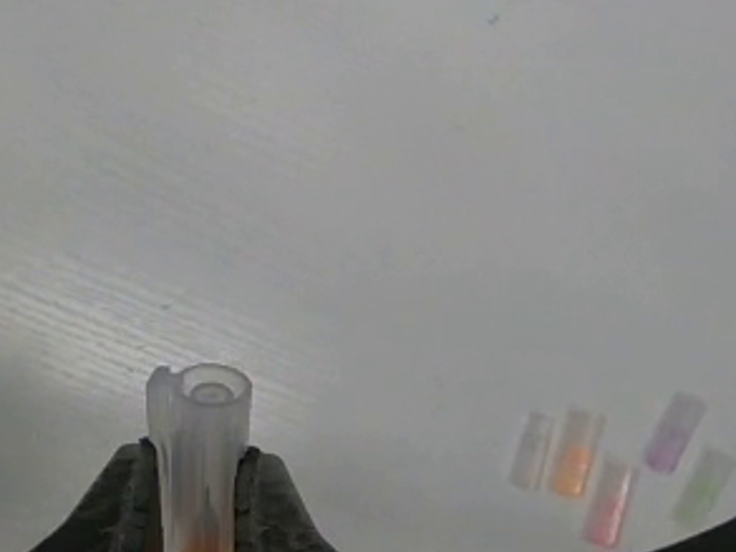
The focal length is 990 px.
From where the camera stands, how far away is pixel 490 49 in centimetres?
43.1

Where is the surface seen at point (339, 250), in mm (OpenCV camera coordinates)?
(-12, -9, 386)

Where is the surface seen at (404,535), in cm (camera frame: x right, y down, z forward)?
(1.4, 10.6, 39.9)

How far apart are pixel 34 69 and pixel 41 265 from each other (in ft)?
0.21

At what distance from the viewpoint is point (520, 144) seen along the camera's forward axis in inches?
17.30

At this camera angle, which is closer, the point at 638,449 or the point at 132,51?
the point at 132,51

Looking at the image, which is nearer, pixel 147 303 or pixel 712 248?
pixel 147 303

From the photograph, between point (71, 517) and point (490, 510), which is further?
point (490, 510)

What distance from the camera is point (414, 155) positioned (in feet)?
1.33

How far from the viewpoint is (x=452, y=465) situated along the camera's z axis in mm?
414

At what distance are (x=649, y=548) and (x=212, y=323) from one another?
0.829ft

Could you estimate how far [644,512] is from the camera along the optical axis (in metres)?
0.48

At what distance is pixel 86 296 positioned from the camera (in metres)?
0.33

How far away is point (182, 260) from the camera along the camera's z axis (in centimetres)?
34.8

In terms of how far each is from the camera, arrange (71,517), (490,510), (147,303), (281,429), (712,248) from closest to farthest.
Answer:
(71,517)
(147,303)
(281,429)
(490,510)
(712,248)

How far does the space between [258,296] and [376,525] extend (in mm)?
106

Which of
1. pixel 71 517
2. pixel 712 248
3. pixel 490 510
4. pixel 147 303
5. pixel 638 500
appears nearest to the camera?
pixel 71 517

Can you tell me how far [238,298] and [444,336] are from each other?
0.10 meters

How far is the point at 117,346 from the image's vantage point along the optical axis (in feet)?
1.09

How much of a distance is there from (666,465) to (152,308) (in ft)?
0.90

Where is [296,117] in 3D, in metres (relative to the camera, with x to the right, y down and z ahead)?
(-0.028, -0.059, 0.376)

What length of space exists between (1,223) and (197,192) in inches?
2.83

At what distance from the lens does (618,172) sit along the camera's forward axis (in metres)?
0.47
